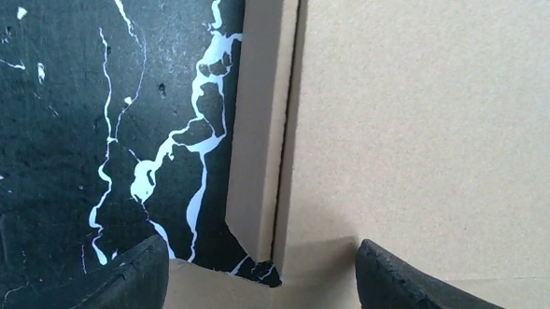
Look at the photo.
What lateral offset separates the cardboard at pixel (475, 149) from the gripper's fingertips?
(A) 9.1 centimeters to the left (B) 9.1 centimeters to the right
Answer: (B) 9.1 centimeters to the right
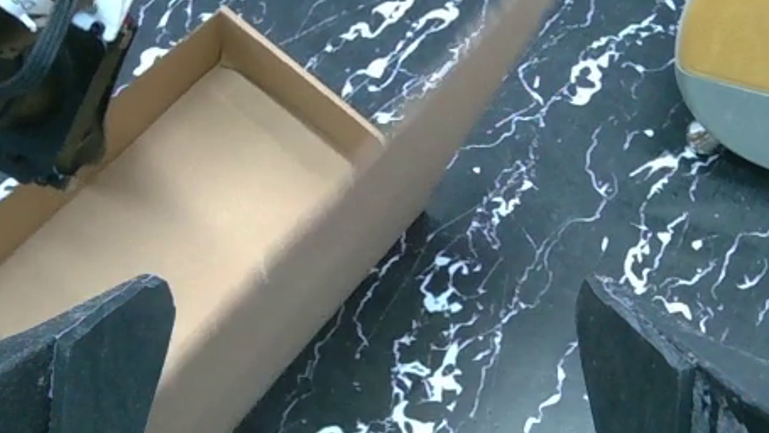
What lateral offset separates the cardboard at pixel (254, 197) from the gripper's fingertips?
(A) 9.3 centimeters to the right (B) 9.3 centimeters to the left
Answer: (B) 9.3 centimeters to the left
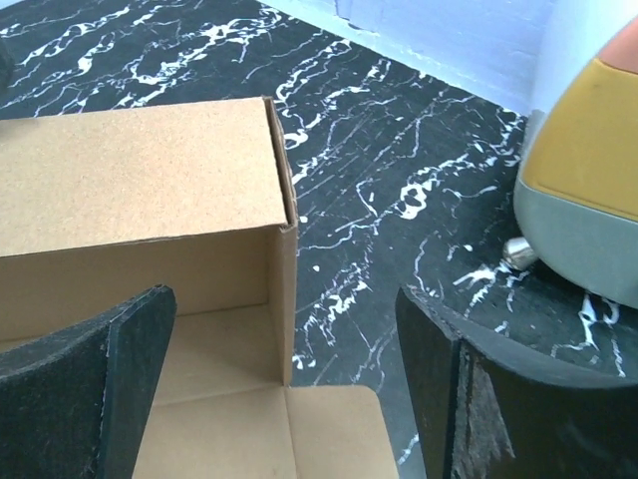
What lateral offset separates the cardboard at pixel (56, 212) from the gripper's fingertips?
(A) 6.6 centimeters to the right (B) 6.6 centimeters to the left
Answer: (B) 6.6 centimeters to the left
